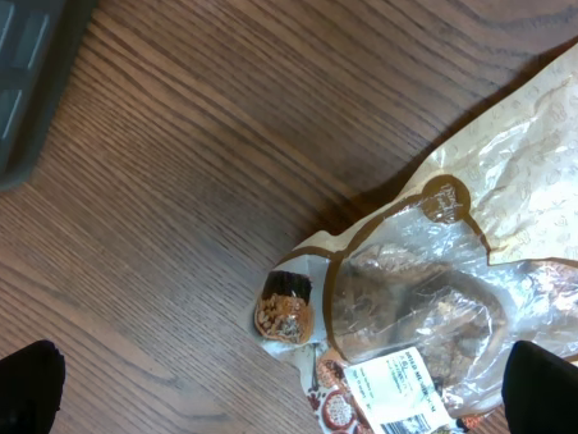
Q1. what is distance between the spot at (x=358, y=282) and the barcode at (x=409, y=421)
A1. Approx. 7.7 cm.

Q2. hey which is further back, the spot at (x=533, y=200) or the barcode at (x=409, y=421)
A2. The barcode at (x=409, y=421).

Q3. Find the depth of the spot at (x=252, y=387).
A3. Approx. 25.4 cm.

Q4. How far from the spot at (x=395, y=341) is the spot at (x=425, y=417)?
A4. Approx. 4.3 cm.

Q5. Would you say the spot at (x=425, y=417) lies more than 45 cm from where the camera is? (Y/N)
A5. N.

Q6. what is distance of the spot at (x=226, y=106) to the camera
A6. Approx. 22.1 cm.

